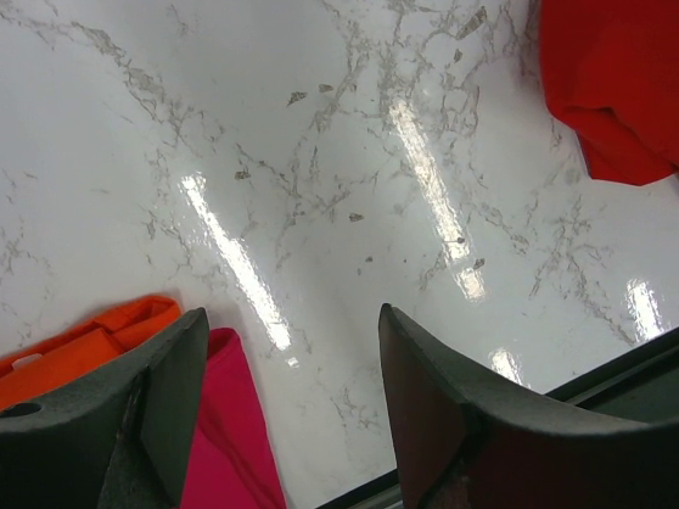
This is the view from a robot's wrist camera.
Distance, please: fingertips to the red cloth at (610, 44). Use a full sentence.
The red cloth at (610, 44) is located 10.1 inches from the end effector's fingertips.
